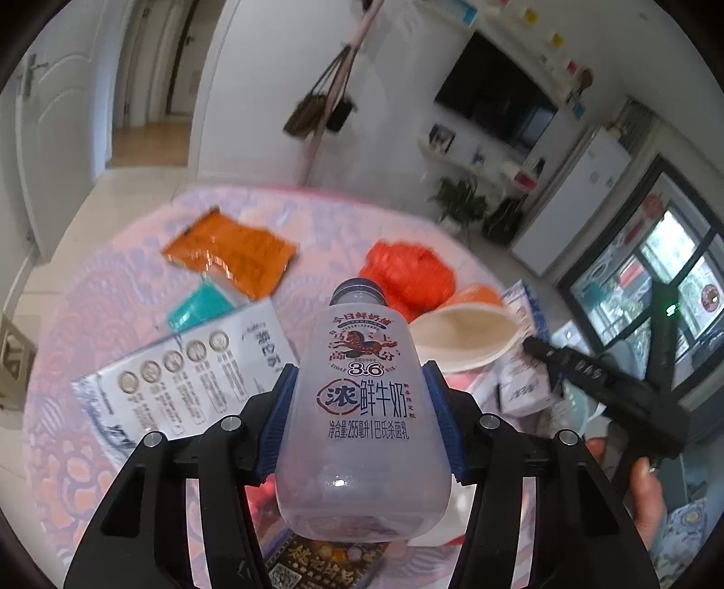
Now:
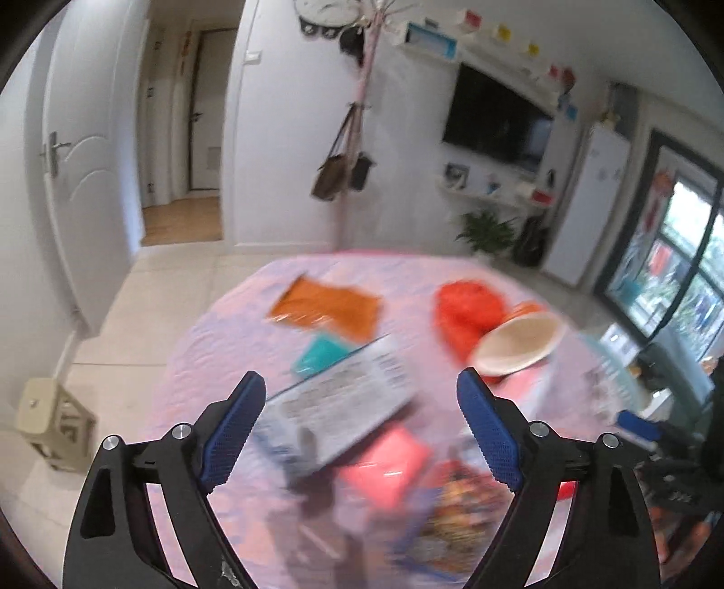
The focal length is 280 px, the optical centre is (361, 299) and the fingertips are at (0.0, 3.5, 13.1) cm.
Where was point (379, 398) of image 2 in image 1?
[241, 382]
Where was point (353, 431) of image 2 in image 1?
[201, 420]
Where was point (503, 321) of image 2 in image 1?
[447, 303]
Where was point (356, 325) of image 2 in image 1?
[259, 276]
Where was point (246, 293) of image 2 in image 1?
[152, 225]
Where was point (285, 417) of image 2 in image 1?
[122, 392]
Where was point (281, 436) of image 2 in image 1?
[115, 414]
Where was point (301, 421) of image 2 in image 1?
[141, 399]
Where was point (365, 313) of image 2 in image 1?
[274, 263]
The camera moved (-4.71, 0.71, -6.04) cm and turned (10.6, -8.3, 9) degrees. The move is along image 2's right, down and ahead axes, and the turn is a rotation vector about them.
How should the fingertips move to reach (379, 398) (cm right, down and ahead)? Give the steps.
Match in image 1: (241, 382)
Lens distortion: too large to triangulate
Estimated depth: about 19.4 cm
Right of the camera: about 1.3 cm
Down from the camera: about 7.1 cm
From the fingertips = (right, down, depth) - fingertips = (1.3, 7.1, 19.4) - (0.0, 3.5, 13.1) = (1.3, 3.6, 6.3) cm
Between the fingers? no
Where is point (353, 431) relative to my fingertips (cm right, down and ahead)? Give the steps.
Match in image 1: (201, 420)
Lens distortion: too large to triangulate
Estimated depth: about 17.6 cm
Right of the camera: about -0.5 cm
Down from the camera: about 9.0 cm
From the fingertips = (right, down, depth) - fingertips = (-0.5, 9.0, 17.6) - (0.0, 3.5, 13.1) = (-0.5, 5.5, 4.5) cm
Between the fingers? no
